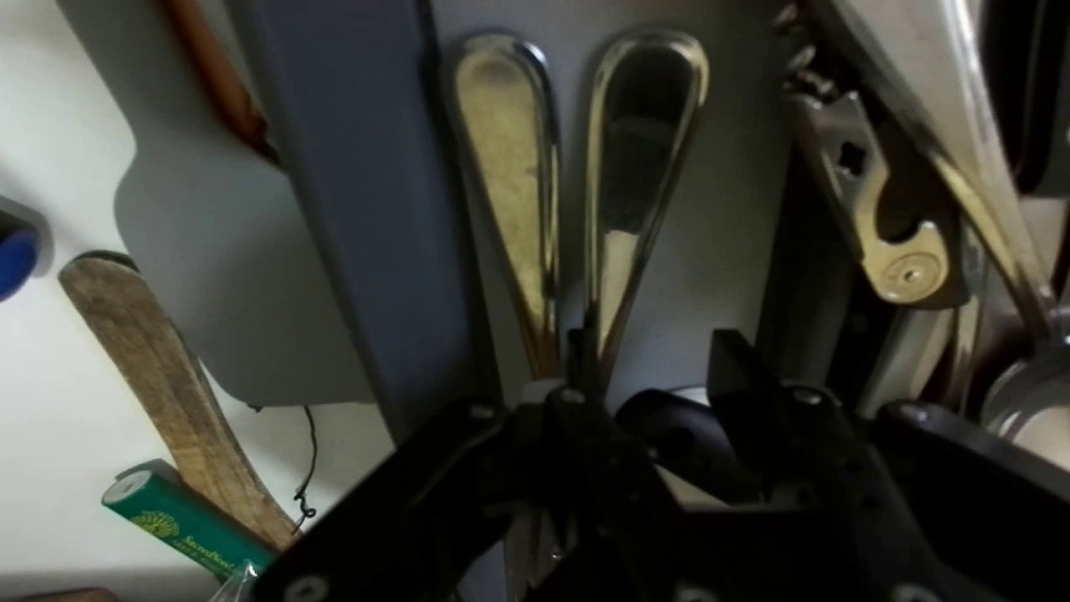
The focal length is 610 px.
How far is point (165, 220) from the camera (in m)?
0.151
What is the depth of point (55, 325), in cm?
19.2
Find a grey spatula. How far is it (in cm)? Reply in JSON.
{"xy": [226, 267], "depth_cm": 16.0}
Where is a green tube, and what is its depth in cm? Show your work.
Location: (184, 522)
Edge pixels: (174, 548), (204, 501)
Span in pixels = sqrt((204 - 174)^2 + (548 - 501)^2) = 56 px
Physical span ≈ 2.1 cm
Distance = focal length * physical span / span in pixels = 610 * 2.1 / 56 = 22.9 cm
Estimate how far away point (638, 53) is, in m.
0.129
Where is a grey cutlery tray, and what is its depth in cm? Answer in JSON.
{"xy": [351, 184], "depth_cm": 11.5}
